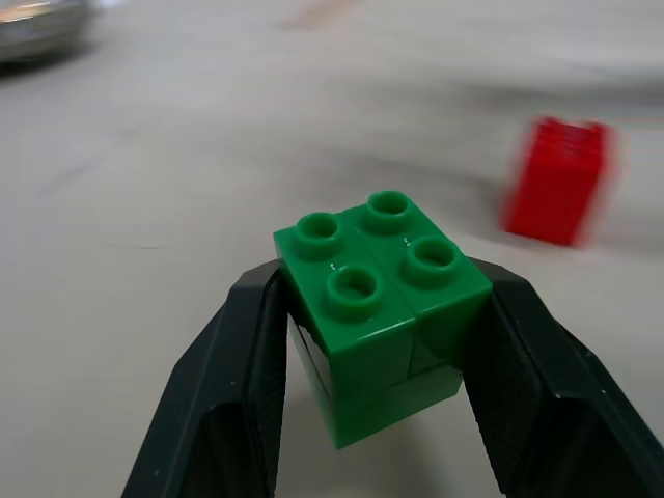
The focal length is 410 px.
Question: Report the point-to-point distance between the surface at <491, 239> and the green cube @ <378, 300>. [mm]
Answer: It comes to 117 mm.

Question: Does the surface at <586, 161> sit beyond the 330 mm mark from the camera? (Y/N)
Answer: N

Question: how far away is the green cube @ <378, 300> from the camera in this shot
[mm]
Answer: 70 mm from the camera.

Question: camera to the surface at <429, 252> distance pls
[mm]
Answer: It's roughly 81 mm from the lens.

